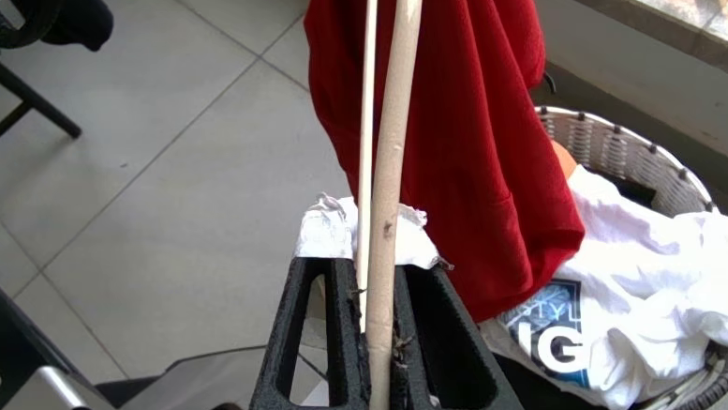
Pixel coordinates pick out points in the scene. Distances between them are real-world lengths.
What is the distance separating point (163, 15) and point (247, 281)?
2.293 feet

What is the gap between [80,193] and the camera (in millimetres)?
1196

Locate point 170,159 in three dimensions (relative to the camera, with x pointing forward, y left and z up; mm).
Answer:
(1191, 385, 90)

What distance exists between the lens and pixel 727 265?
55.8 cm

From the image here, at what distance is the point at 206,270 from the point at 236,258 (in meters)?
0.059

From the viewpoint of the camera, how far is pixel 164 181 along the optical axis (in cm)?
117.1

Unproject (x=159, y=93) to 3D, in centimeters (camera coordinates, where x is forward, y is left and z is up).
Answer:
(127.2, 43.4, 23.6)

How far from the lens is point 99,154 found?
4.039 feet

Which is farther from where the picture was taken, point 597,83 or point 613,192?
point 597,83

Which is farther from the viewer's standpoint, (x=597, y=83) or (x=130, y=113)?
(x=130, y=113)

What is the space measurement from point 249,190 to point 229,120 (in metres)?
0.172

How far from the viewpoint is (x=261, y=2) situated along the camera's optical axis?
1329mm

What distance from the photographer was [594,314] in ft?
1.904

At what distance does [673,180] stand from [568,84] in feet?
1.468

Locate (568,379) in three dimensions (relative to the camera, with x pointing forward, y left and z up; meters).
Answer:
(0.552, -0.181, -0.156)

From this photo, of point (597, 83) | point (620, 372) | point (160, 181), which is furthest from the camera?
point (160, 181)

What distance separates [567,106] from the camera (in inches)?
43.09

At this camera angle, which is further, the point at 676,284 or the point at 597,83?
the point at 597,83

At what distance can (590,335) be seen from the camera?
1.865 feet

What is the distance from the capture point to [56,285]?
111.0cm

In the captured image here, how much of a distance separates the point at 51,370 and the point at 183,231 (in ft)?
2.060

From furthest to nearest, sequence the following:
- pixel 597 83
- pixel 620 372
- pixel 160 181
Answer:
pixel 160 181 → pixel 597 83 → pixel 620 372

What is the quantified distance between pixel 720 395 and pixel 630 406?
8.5 cm
